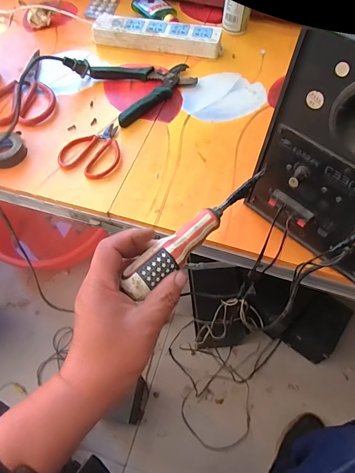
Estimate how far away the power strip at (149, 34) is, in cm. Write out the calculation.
Edges: (92, 28), (221, 43)
True size ≈ 23.5 cm
Size in the image = √((221 − 92)² + (43 − 28)²) = 130 px
Focal length ≈ 330 px
Distance = focal length × true size / size in the image = 330 × 23.5 / 130 = 59.7 cm
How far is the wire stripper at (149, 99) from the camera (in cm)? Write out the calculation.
Edges: (93, 77), (197, 78)
True size ≈ 17.1 cm
Size in the image = √((197 − 93)² + (78 − 77)²) = 104 px
Distance = focal length × true size / size in the image = 330 × 17.1 / 104 = 54.3 cm
